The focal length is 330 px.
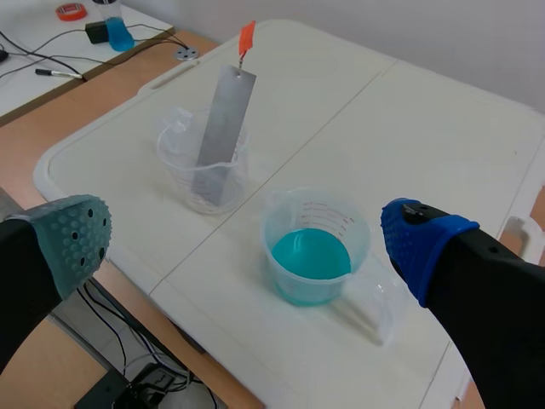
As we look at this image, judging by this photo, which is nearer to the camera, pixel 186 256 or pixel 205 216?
pixel 186 256

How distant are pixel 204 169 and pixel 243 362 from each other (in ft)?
0.619

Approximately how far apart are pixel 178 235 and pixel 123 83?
2.347 ft

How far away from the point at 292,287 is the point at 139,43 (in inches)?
39.57

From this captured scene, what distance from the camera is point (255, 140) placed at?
1.527ft

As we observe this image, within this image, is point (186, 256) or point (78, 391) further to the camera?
point (78, 391)

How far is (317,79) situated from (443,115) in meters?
0.205

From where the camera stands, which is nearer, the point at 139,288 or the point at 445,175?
the point at 139,288

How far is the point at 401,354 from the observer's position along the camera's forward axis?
0.306 m

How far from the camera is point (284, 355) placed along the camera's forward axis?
305 mm

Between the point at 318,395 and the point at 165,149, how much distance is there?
284mm

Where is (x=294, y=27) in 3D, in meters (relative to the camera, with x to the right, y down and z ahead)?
(0.033, -0.343, 0.649)

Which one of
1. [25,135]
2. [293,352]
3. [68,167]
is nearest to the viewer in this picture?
[293,352]

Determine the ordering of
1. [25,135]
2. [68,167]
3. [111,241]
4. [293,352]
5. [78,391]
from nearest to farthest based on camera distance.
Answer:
[293,352]
[111,241]
[68,167]
[78,391]
[25,135]

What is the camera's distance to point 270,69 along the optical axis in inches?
22.31

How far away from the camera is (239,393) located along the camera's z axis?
0.301m

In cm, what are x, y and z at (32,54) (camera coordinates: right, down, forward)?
(-72.1, -43.5, 96.8)

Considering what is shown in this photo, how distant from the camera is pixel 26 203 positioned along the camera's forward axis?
0.667m

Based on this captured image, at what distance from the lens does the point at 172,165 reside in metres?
0.338

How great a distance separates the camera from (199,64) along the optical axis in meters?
0.574

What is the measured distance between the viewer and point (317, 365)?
0.301m

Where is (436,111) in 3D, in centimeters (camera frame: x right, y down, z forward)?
(24.5, -14.1, 50.8)

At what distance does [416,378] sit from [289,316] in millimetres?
126
